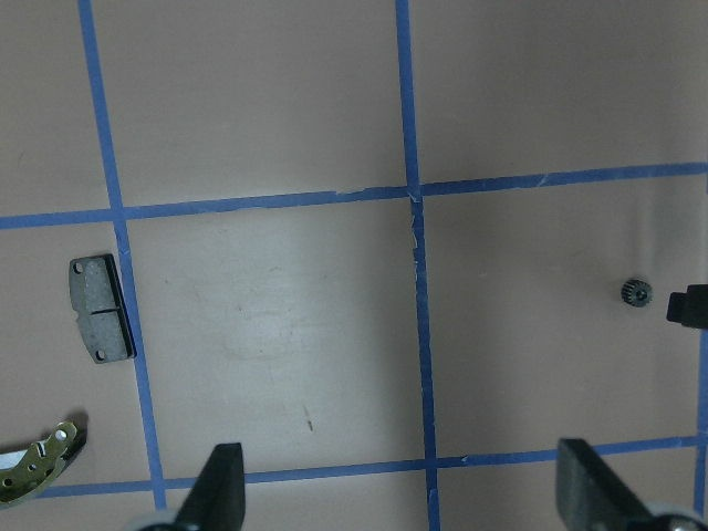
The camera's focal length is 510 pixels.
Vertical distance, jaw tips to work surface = 0.272 metres
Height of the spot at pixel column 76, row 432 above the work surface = 0.016 metres
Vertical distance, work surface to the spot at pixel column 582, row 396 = 0.000 metres
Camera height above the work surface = 0.421 metres
